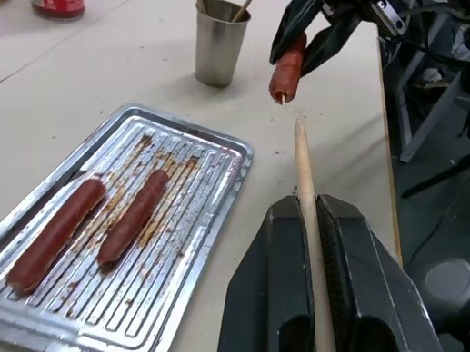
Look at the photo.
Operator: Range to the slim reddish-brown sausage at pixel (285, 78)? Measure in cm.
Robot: Its depth is about 21.6cm.
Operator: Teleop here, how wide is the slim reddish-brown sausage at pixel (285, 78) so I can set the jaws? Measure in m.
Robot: Something like 0.016m.
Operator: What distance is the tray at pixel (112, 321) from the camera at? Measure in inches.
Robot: I'd estimate 8.9in.
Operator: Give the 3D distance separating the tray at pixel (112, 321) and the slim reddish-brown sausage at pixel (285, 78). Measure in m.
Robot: Estimated: 0.187m.
